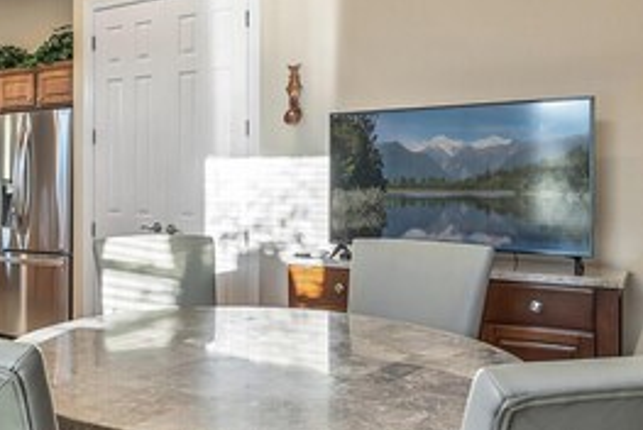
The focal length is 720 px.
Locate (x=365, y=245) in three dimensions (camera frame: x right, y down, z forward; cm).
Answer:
(14, 11, 272)

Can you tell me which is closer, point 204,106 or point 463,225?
point 463,225

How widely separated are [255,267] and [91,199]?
1.34 meters

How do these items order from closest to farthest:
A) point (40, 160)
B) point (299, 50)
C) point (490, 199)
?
point (490, 199) → point (299, 50) → point (40, 160)

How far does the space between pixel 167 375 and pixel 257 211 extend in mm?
2564

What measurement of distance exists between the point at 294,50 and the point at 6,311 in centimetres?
291

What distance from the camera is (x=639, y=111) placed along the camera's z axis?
337cm

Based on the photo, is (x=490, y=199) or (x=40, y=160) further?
(x=40, y=160)

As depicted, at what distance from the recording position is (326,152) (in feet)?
12.8

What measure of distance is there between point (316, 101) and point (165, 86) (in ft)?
3.34

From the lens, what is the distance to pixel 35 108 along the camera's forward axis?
5.06 meters

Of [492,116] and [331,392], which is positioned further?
[492,116]

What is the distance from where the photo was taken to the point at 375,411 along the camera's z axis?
4.51 feet

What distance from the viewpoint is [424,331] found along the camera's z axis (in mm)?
2140

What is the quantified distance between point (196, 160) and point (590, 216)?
2076 millimetres

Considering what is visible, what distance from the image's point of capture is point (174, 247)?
2665 mm

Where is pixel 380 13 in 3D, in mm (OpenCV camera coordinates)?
(273, -1033, 3798)

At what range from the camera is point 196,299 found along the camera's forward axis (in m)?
2.69

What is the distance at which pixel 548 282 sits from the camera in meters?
3.08

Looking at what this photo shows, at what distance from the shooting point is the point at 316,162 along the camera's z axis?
394 cm

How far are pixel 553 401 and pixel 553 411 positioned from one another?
0.05 feet

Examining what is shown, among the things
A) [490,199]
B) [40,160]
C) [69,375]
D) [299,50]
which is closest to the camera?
[69,375]

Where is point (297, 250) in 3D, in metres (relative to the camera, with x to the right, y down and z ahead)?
(-0.15, 0.19, 3.97)
